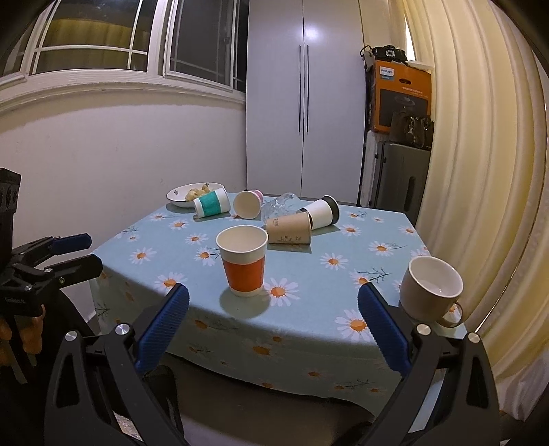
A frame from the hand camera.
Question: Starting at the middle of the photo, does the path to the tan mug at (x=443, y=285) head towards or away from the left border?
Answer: away from

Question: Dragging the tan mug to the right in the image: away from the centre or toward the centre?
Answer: away from the centre

